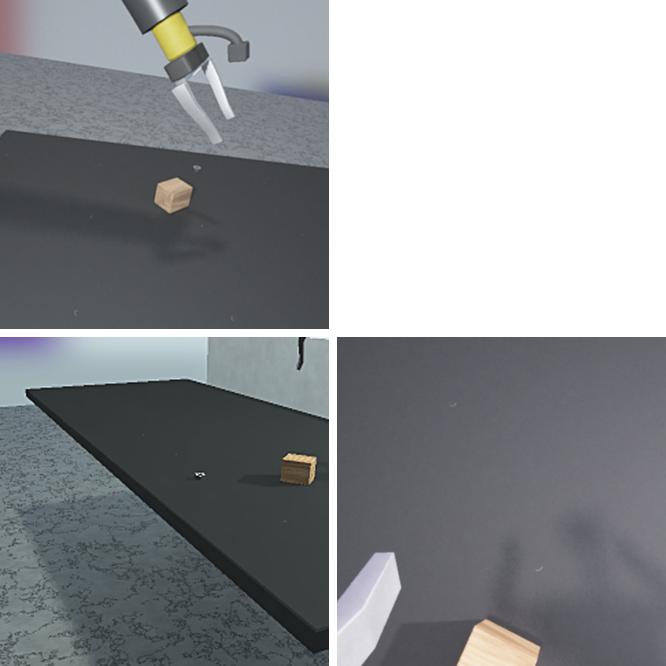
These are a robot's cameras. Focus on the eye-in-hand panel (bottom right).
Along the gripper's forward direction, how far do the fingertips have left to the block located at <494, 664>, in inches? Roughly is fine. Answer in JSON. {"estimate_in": 3}
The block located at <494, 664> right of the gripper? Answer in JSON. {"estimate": false}
